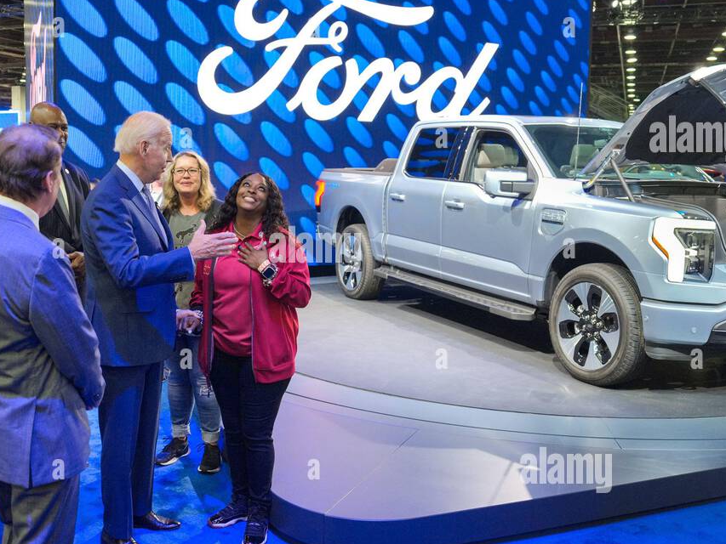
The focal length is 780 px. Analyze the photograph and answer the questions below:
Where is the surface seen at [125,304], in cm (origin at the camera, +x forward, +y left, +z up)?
(296, 91, -13)

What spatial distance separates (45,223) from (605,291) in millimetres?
3392

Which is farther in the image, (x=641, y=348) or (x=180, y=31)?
(x=180, y=31)

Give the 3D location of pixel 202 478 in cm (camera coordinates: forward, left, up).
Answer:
(402, 84, -108)

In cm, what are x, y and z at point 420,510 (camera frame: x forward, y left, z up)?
(324, -24, -99)

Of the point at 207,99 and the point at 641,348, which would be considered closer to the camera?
the point at 641,348

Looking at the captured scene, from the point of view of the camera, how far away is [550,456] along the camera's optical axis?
3.90 m

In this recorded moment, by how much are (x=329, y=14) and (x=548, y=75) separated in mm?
3852

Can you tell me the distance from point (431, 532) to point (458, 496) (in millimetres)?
229

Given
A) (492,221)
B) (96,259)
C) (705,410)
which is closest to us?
(96,259)

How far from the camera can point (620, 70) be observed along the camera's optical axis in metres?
35.4

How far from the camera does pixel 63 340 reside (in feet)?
7.02

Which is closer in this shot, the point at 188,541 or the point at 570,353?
the point at 188,541

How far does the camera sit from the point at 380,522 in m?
3.14

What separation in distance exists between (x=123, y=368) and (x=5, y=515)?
77 cm

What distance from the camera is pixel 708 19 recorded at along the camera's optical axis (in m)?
22.4

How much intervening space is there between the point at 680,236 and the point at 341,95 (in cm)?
573

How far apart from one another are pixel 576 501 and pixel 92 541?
2.12 m

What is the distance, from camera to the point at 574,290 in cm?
536

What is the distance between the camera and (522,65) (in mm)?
11376

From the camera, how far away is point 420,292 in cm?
850

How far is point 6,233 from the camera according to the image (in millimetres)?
2087

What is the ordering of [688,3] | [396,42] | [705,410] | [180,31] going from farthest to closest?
[688,3], [396,42], [180,31], [705,410]
